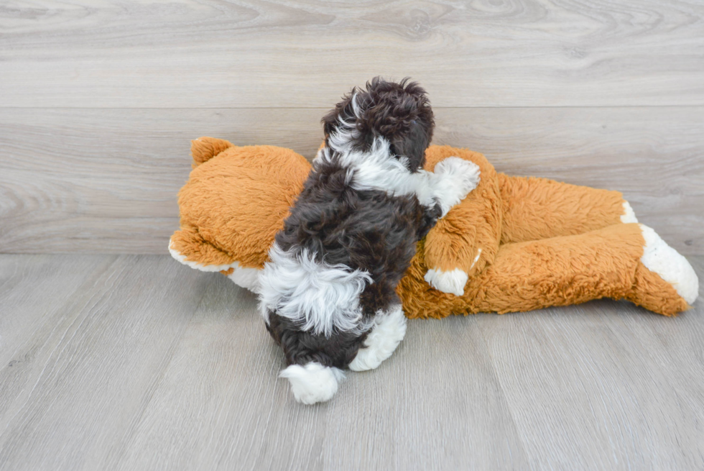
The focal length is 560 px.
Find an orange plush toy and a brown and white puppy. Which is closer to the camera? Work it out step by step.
Orange plush toy: pixel (460, 249), depth ≈ 63.3 cm
Brown and white puppy: pixel (357, 236), depth ≈ 55.3 cm
Comparison: 55.3 < 63.3
Closer to the camera: brown and white puppy
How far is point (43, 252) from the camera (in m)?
0.87
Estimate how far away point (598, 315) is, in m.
0.68
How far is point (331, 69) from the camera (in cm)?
73.0
